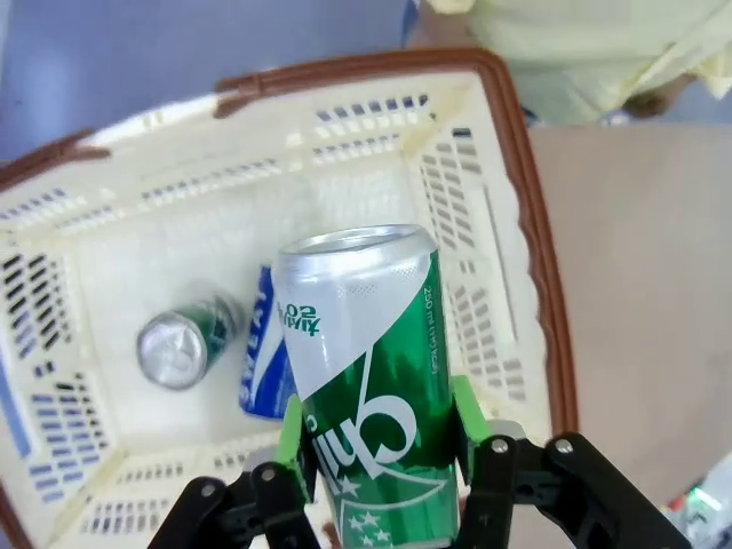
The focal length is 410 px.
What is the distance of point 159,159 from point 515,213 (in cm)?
21.9

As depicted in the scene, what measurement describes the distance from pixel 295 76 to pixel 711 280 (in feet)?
2.161

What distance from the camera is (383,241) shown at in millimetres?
110

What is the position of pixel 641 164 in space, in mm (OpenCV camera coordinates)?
(359, -177, 454)

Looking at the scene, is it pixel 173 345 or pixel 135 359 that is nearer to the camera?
pixel 173 345

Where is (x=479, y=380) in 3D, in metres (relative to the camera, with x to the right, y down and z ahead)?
(0.089, 0.070, 0.332)

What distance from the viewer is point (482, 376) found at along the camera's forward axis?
0.324 meters

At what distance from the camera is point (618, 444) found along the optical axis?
0.475 meters

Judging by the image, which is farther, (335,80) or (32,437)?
(32,437)

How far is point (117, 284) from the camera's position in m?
0.355

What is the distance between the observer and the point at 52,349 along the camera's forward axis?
0.284 m

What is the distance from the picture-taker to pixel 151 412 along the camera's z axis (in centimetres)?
36.8

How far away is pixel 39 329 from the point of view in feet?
0.885

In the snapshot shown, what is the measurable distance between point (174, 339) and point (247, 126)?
14.1cm

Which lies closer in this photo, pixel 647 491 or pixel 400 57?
pixel 400 57

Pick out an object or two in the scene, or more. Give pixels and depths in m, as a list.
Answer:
- blue can [265,360]: 0.342 m

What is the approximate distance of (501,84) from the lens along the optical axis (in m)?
0.198

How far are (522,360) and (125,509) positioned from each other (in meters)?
0.317
